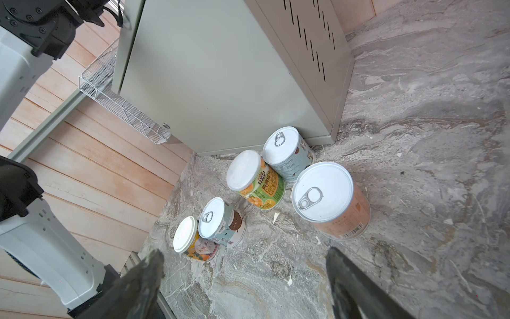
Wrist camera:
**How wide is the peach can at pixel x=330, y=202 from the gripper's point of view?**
Roughly 2.5 in.

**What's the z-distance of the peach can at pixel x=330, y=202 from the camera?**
Roughly 7.9 in.

